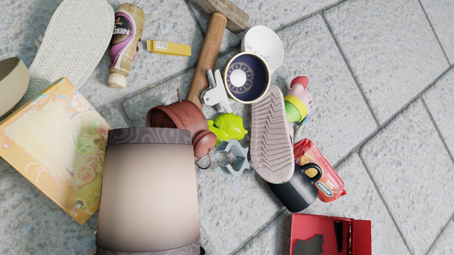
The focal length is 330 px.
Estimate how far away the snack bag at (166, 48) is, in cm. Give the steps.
Edge pixels: (146, 45), (191, 51)
Physical span: about 9.7 cm
Apparent span = sqrt((191 - 146)^2 + (51 - 45)^2) = 45 px
Distance from the camera = focal length * physical span / apparent span = 330 * 9.7 / 45 = 71.1 cm
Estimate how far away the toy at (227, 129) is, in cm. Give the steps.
Edge pixels: (209, 130), (242, 118)
Physical span: about 7.8 cm
Apparent span = sqrt((242 - 209)^2 + (130 - 118)^2) = 35 px
Distance from the camera = focal length * physical span / apparent span = 330 * 7.8 / 35 = 73.5 cm
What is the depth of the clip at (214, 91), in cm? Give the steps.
Edge pixels: (209, 69), (227, 112)
Physical span: about 10.0 cm
Apparent span = sqrt((227 - 209)^2 + (112 - 69)^2) = 47 px
Distance from the camera = focal length * physical span / apparent span = 330 * 10.0 / 47 = 70.2 cm
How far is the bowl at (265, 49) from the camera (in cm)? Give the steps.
Edge pixels: (245, 33), (282, 61)
Physical span: about 11.4 cm
Apparent span = sqrt((282 - 245)^2 + (61 - 33)^2) = 46 px
Distance from the camera = focal length * physical span / apparent span = 330 * 11.4 / 46 = 81.8 cm
